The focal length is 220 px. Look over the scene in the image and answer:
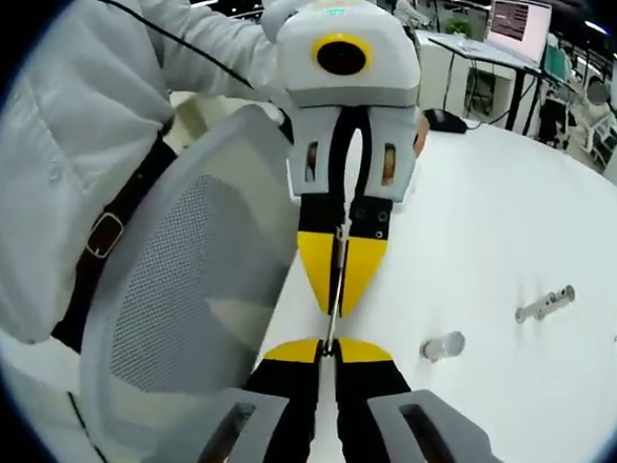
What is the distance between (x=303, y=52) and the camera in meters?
0.080

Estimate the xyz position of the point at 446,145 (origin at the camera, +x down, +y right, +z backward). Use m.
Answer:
(-0.161, 0.251, -0.329)

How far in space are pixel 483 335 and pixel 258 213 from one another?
0.978 ft

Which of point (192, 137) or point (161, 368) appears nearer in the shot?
point (161, 368)

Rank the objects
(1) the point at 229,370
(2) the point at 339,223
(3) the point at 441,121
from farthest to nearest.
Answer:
(3) the point at 441,121 → (1) the point at 229,370 → (2) the point at 339,223

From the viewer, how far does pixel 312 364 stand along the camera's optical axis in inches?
2.98

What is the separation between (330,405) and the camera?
16.5cm

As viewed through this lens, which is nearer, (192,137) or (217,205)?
(217,205)

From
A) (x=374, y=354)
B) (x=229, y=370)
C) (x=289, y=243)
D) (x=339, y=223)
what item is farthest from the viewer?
(x=289, y=243)

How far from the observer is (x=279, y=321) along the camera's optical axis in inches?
9.03

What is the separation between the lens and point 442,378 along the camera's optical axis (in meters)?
0.151

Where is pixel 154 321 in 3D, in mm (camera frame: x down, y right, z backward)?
(86, -153, -167)

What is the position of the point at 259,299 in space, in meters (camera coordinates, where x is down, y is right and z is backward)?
(0.088, -0.064, -0.276)

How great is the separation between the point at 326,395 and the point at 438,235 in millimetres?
222

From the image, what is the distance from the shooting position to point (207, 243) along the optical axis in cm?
22.5

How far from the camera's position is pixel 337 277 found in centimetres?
12.2

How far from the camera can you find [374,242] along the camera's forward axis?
0.111 meters

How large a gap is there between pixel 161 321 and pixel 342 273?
186 millimetres

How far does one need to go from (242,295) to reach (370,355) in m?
0.205

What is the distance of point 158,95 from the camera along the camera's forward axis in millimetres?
172

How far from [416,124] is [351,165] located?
0.796ft

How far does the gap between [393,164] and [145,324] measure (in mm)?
245

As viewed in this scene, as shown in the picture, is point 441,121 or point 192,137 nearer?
point 441,121
